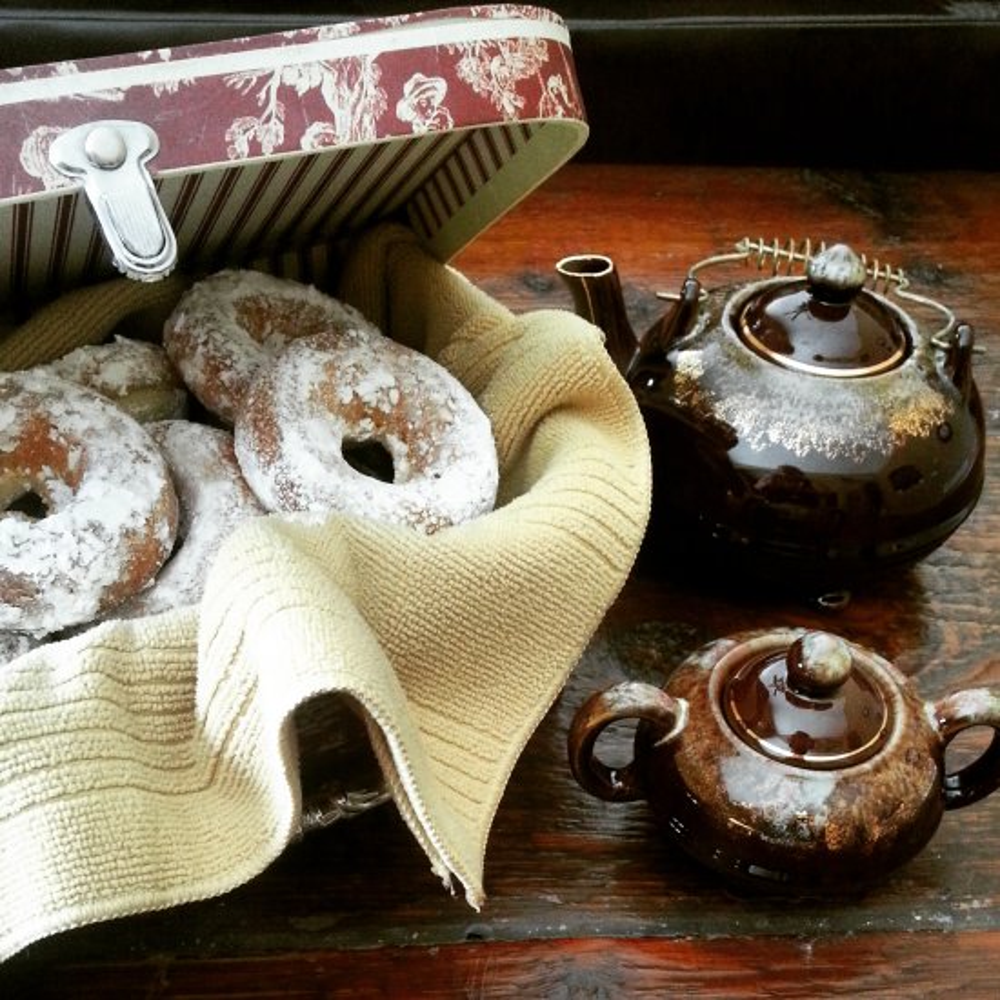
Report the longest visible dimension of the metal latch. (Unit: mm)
55 mm
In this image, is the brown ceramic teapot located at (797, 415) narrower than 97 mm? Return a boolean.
False
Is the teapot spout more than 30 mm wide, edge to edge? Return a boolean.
False
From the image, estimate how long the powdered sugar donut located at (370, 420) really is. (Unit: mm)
92 mm
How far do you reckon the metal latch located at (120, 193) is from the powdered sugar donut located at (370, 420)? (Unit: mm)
136 mm
